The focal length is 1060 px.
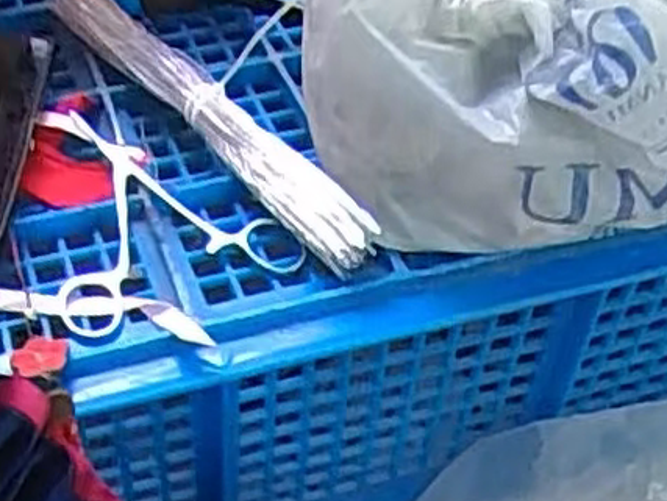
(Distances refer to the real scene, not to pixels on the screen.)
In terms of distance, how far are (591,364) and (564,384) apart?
16 mm

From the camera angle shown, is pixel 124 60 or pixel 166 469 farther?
pixel 124 60

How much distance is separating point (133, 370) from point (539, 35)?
8.14 inches

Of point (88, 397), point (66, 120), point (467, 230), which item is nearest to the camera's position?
point (88, 397)

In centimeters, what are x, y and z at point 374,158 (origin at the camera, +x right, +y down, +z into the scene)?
(1.6, -3.8, 45.6)

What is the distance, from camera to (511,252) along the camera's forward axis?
18.45 inches

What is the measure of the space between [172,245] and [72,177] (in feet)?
0.22

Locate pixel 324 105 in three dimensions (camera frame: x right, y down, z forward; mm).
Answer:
(-5, -61, 464)

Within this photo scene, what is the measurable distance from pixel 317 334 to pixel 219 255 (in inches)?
2.48

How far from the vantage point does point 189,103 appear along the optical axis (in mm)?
517

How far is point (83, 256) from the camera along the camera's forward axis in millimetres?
466

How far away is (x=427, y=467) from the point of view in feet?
1.82

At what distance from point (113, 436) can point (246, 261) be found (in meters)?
0.10

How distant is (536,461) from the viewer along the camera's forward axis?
1.641 feet

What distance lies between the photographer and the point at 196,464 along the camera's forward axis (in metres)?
0.49

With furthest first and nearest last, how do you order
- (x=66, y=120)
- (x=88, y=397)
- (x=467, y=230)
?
(x=66, y=120)
(x=467, y=230)
(x=88, y=397)

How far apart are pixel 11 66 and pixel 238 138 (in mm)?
238

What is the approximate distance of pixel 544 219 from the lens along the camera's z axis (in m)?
0.45

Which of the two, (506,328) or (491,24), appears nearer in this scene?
(491,24)

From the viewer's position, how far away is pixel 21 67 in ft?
2.19

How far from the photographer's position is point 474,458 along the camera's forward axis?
0.52m

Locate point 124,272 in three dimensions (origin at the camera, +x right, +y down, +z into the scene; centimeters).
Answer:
(-9.1, 0.9, 45.5)

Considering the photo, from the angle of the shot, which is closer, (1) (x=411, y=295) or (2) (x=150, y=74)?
(1) (x=411, y=295)
